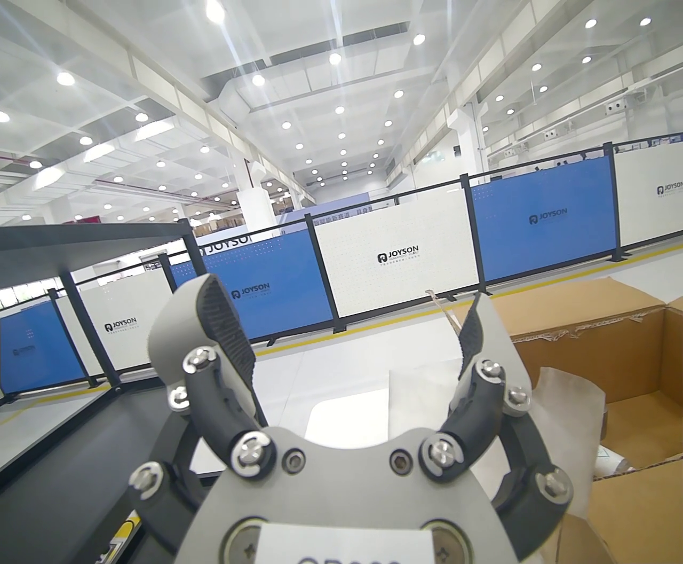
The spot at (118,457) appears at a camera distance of 38 cm.
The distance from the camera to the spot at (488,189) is 232 cm.
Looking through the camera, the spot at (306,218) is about 238 cm away.
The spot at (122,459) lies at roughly 37 cm from the camera.
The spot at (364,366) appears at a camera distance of 184 cm.
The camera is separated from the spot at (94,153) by 610 cm.
